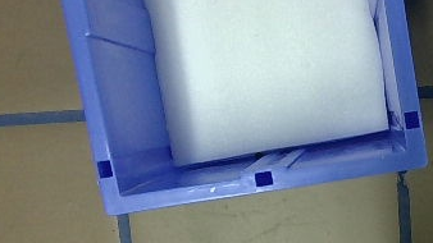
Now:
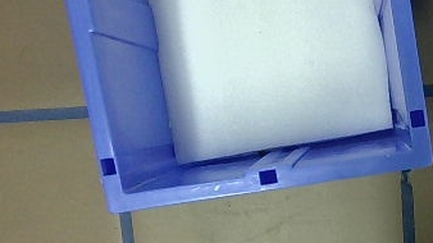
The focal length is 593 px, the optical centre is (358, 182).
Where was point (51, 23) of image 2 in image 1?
[49, 27]
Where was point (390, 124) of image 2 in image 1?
[385, 126]
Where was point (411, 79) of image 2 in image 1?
[406, 81]
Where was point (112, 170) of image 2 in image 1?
[108, 173]
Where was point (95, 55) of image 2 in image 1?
[91, 58]
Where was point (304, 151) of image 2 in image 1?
[300, 153]
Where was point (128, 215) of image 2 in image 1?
[126, 217]
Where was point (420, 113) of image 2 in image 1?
[415, 114]
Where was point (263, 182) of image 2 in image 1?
[259, 183]
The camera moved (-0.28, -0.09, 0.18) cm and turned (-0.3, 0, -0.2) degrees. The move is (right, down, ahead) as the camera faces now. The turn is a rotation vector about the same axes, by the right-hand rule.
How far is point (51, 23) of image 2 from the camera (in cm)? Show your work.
Same point in image 1: (49, 27)
Lens distortion: small
Without the rotation = (49, 27) rotated by (0.3, 0, 0.2) degrees = (49, 23)
Parallax in x = 49 - 51 = -2 px, too small to triangulate
Depth by eye ≈ 48.1 cm
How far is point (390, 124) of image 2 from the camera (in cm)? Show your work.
Same point in image 1: (385, 126)
Lens distortion: small
Without the rotation = (385, 126) rotated by (0.3, 0, 0.2) degrees = (385, 123)
Parallax in x = 385 - 390 = -5 px, too small to triangulate
Depth by eye ≈ 45.5 cm
